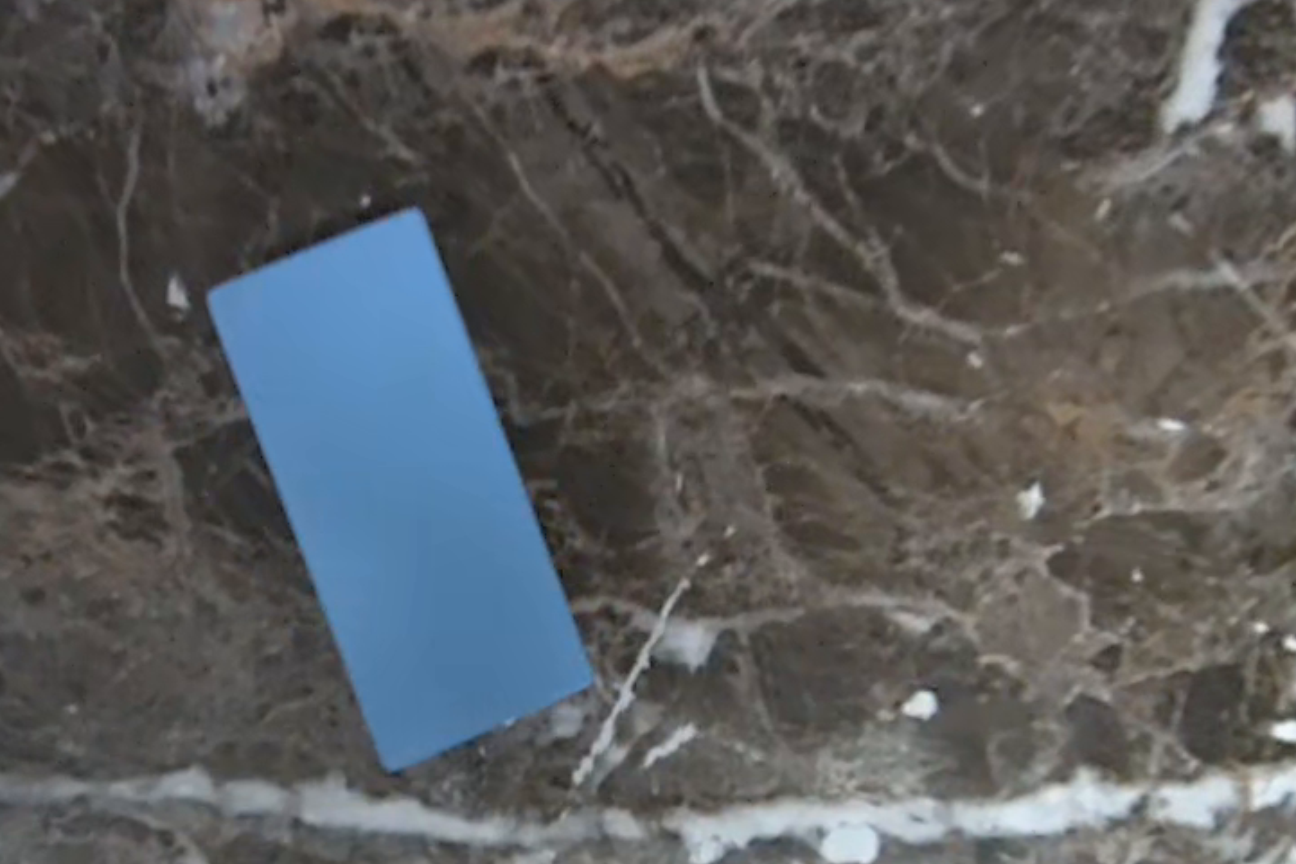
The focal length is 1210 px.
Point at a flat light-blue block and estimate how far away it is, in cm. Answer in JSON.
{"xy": [394, 487], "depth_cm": 15.0}
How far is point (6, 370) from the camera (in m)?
0.161
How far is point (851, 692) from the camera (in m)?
0.169
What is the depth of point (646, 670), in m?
0.167
